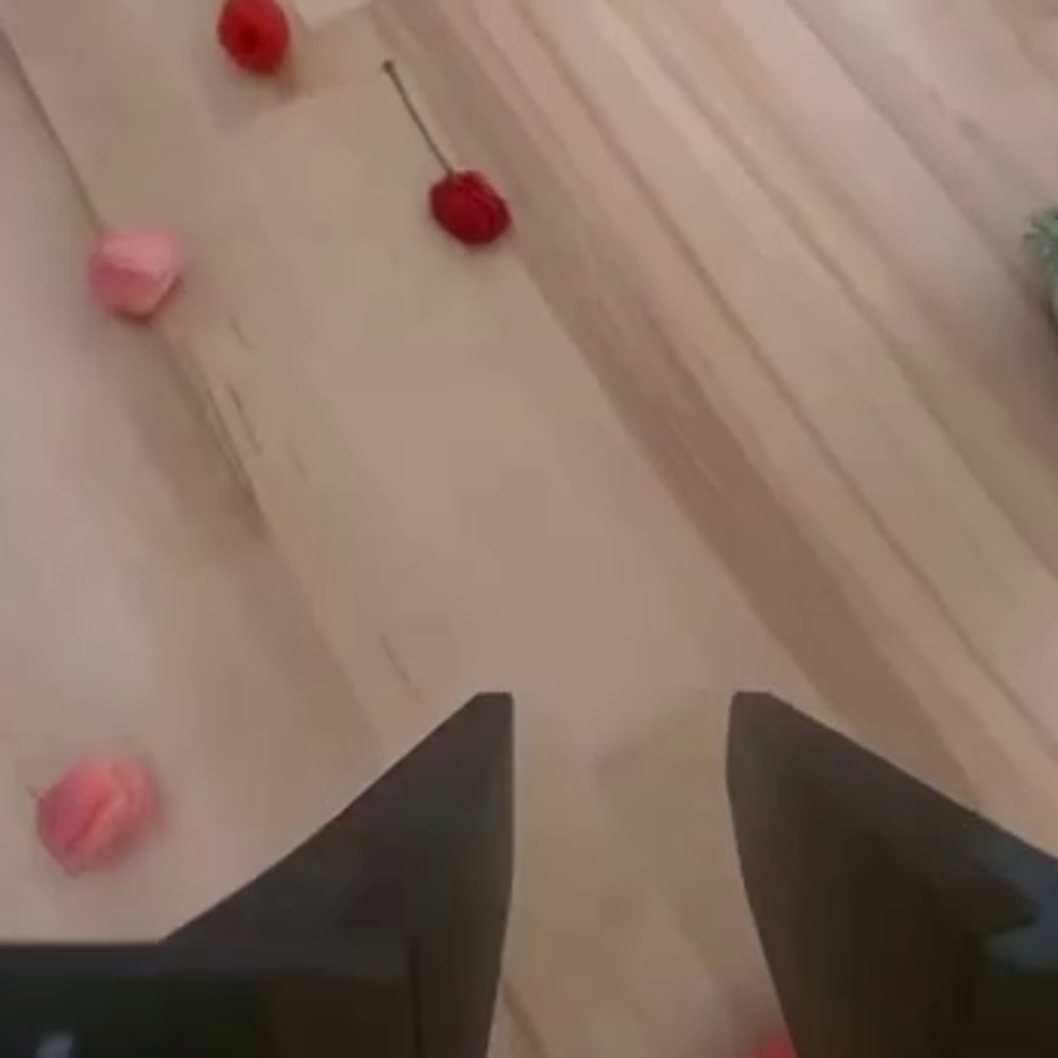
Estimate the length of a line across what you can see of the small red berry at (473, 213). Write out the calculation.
Physical span ~ 2.6 cm
Edge pixels: (441, 181), (498, 237)
Apparent span = sqrt((498 - 441)**2 + (237 - 181)**2) = 80 px
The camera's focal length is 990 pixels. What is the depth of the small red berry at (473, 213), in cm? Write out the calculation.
Distance from the camera = focal length * physical span / apparent span = 990 * 2.6 / 80 = 32.2 cm
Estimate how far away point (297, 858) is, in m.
0.07
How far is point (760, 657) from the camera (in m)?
0.29
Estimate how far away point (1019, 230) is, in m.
0.34
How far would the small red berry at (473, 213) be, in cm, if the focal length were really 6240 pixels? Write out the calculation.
Distance from the camera = focal length * physical span / apparent span = 6240 * 2.6 / 80 = 202.8 cm
